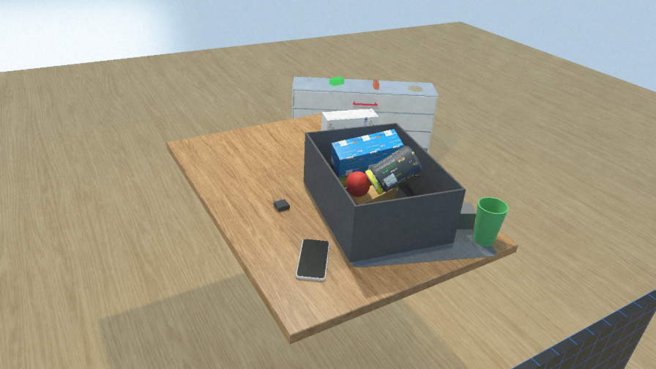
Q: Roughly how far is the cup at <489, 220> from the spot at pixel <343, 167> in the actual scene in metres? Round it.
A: 0.4
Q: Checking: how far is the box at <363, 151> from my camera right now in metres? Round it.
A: 1.4
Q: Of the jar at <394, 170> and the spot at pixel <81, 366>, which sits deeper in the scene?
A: spot at pixel <81, 366>
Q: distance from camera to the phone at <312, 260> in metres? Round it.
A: 1.3
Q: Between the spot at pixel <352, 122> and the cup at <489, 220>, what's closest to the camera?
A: cup at <489, 220>
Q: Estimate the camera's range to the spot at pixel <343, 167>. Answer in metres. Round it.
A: 1.5
